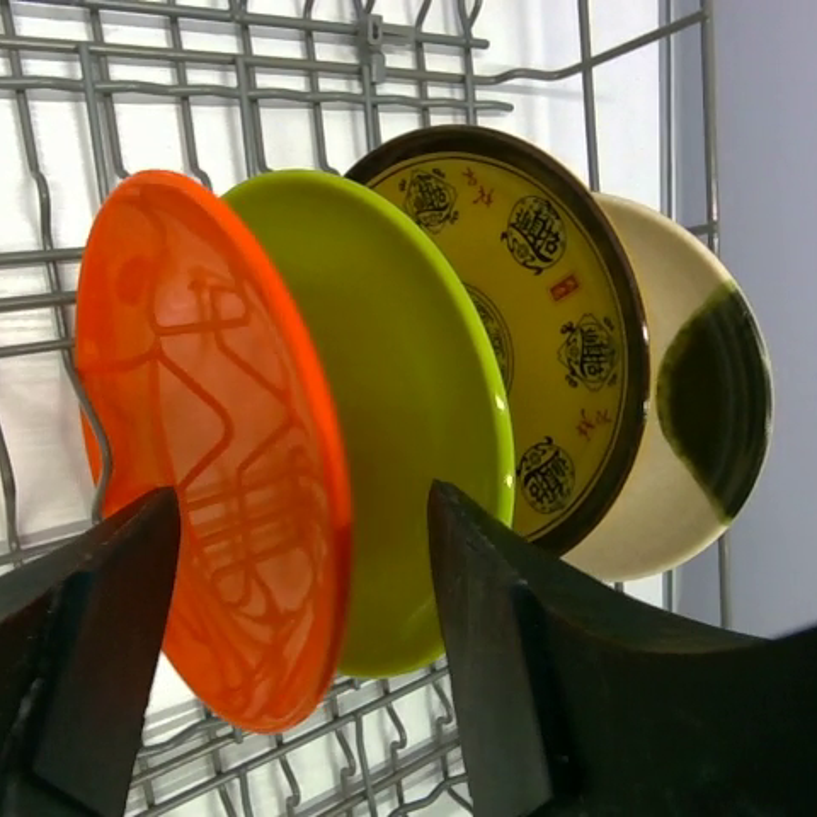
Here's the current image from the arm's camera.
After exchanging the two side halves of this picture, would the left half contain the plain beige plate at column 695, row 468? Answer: yes
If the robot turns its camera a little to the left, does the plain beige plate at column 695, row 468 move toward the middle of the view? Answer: no
